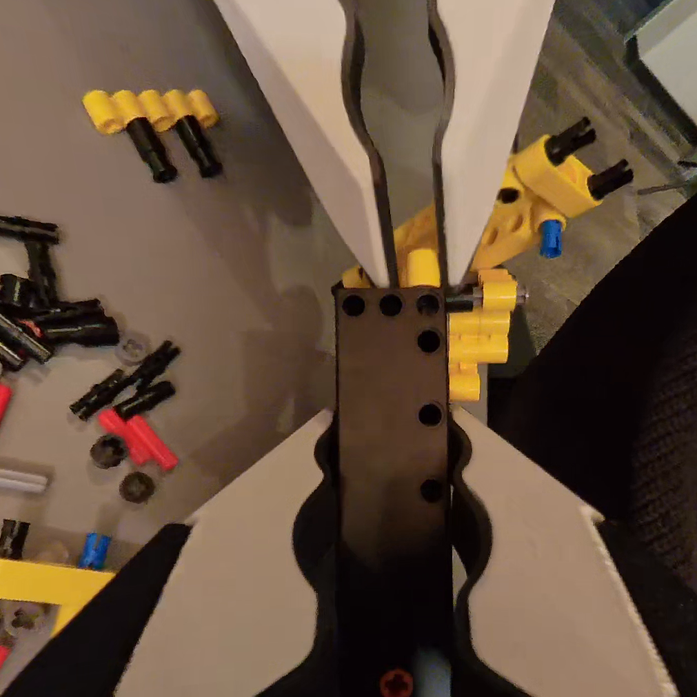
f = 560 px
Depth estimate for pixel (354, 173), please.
121 millimeters
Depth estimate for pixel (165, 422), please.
157 millimeters
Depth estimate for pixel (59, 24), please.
190 millimeters
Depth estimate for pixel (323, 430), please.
119 millimeters
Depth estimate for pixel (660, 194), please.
2515 millimeters
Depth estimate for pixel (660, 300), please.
254 millimeters
